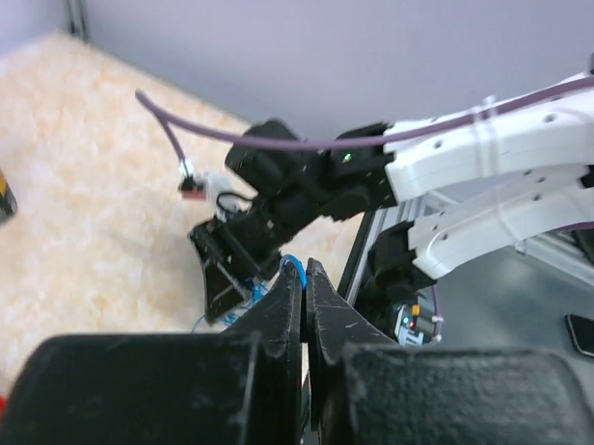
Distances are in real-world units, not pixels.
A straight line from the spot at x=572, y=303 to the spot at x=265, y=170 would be 68 centimetres long.
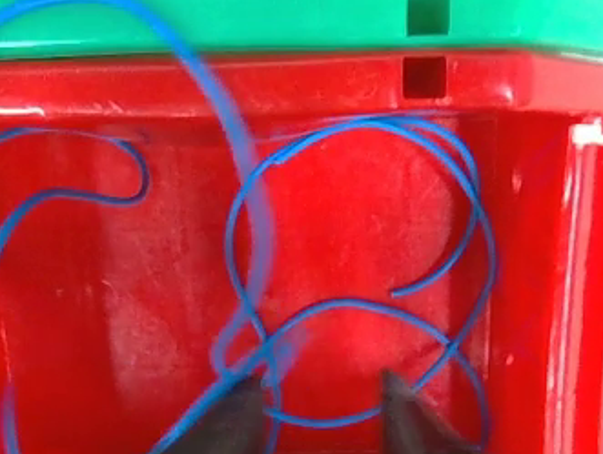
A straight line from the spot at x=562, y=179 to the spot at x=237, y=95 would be 8 centimetres long.
